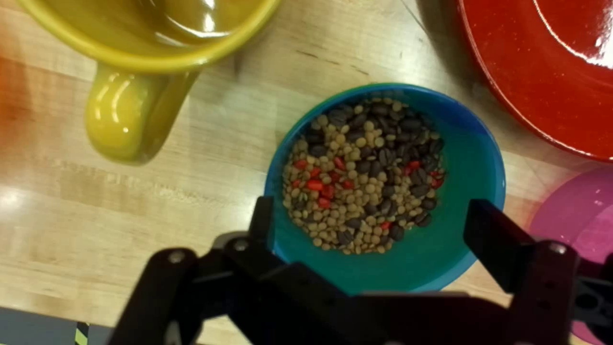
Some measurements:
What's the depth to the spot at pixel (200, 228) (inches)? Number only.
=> 9
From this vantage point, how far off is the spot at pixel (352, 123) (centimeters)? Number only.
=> 19
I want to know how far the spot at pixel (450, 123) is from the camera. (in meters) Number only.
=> 0.19
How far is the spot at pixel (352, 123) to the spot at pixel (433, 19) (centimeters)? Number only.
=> 8
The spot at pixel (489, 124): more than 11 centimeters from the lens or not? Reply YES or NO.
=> YES.
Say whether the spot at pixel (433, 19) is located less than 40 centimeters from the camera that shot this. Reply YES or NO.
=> YES.
